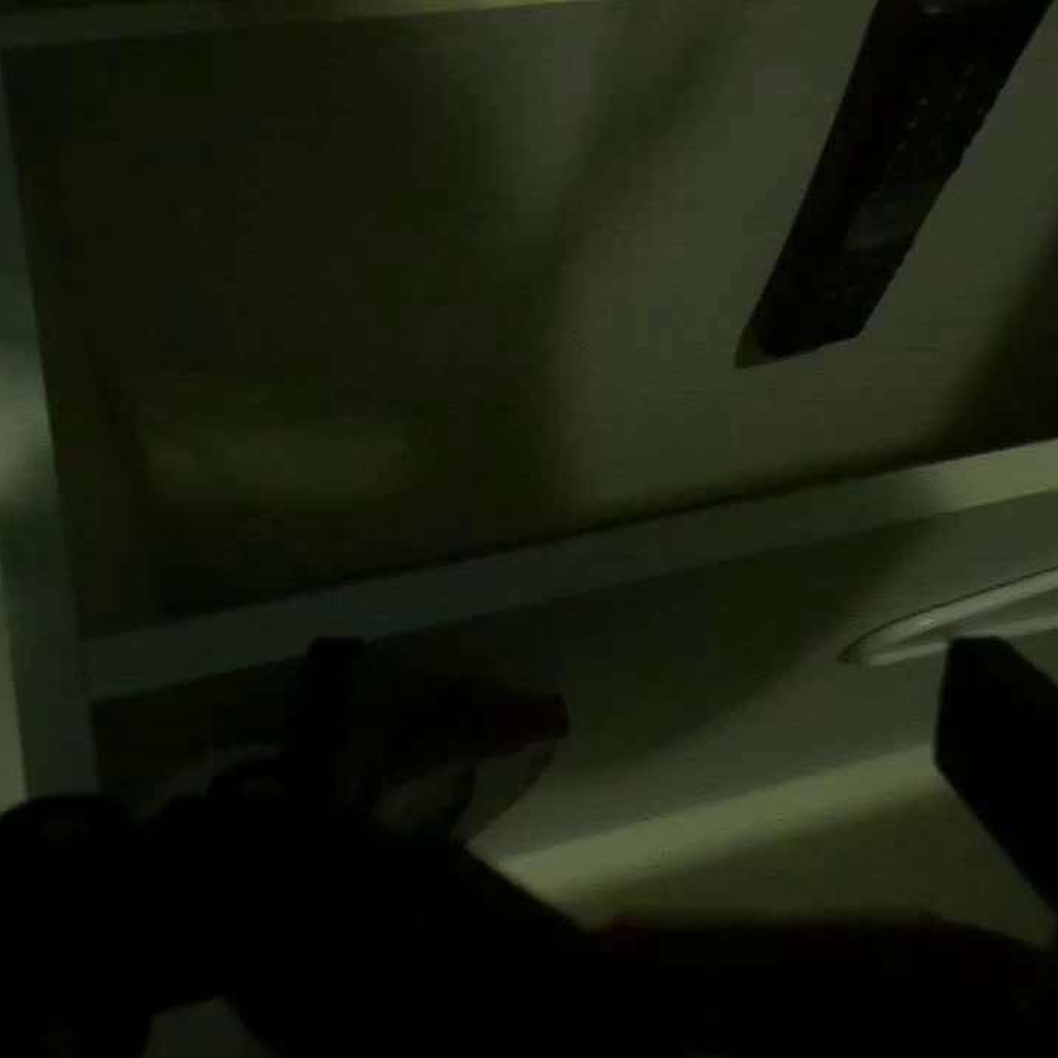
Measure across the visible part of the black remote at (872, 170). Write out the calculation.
Physical span ≈ 4.8 cm
Opposite edges: (824, 144), (933, 205)
Span in pixels = √((933 − 824)² + (205 − 144)²) = 125 px
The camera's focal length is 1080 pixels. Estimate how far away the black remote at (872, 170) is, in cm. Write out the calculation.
Depth = focal length × physical span / span in pixels = 1080 × 4.8 / 125 = 41.5 cm
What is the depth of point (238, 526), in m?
0.550
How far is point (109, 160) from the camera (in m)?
0.327
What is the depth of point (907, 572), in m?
0.286
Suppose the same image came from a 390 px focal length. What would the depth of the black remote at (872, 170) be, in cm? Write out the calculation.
Depth = focal length × physical span / span in pixels = 390 × 4.8 / 125 = 15.0 cm
